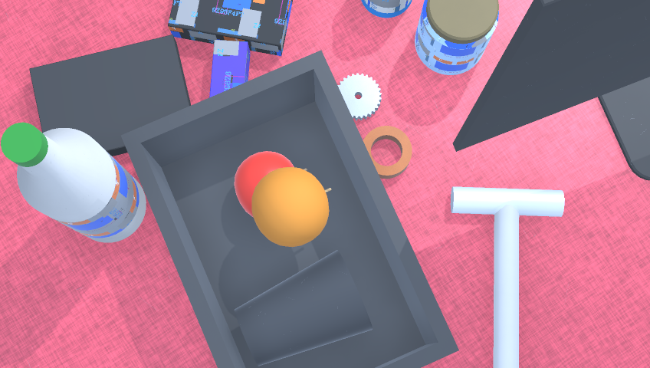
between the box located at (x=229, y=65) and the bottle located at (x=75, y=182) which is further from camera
The box
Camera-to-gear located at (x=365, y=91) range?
1044 millimetres
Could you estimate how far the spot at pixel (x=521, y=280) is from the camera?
1022 millimetres
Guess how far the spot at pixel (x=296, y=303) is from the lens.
940 millimetres
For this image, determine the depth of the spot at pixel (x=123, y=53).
1035 millimetres
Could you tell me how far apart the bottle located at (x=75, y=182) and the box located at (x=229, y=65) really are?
256 millimetres
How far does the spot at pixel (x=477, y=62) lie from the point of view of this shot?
1050 millimetres
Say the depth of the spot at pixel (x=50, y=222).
1033 millimetres
